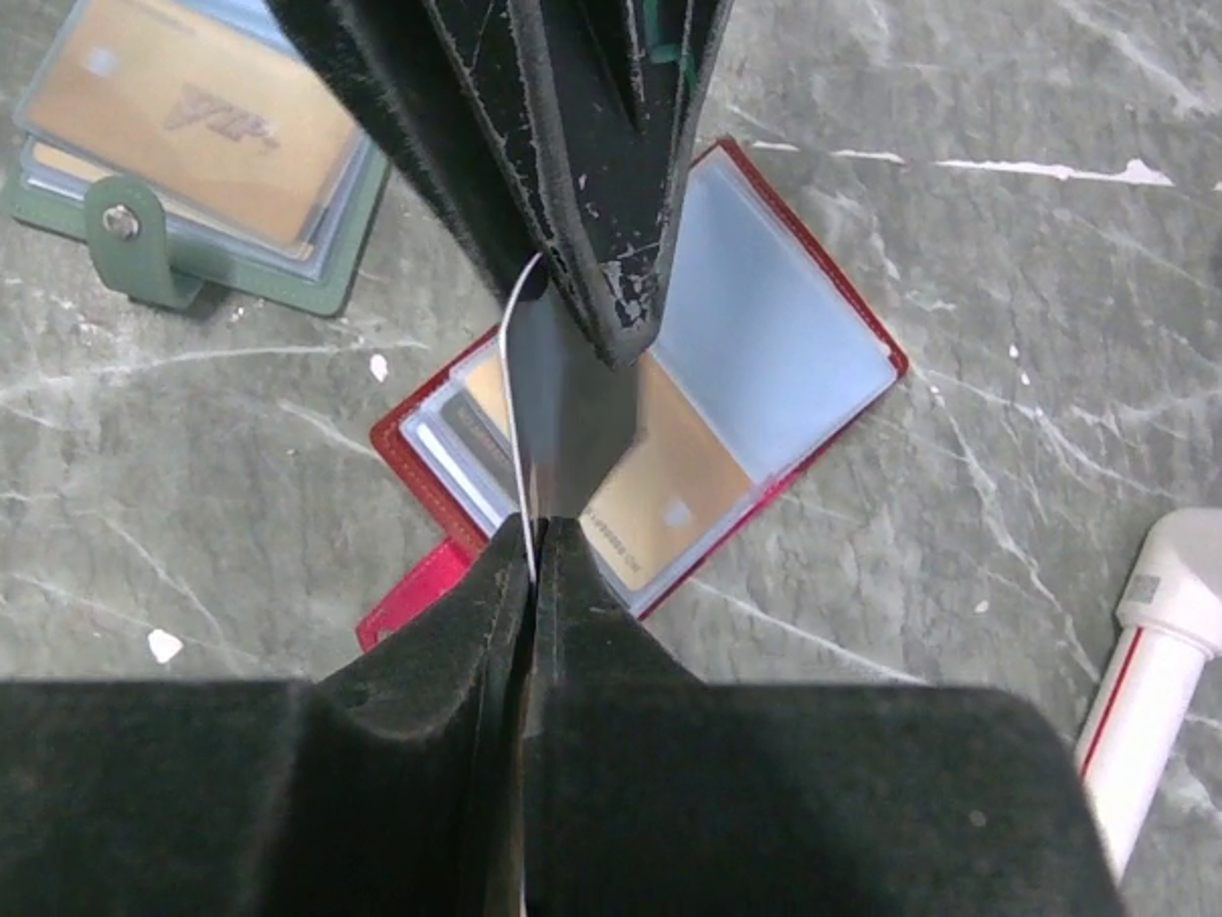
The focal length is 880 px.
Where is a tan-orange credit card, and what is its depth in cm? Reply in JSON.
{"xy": [168, 96], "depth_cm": 26.6}
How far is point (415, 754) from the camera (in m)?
0.043
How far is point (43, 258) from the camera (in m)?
0.266
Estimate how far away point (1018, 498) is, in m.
0.317
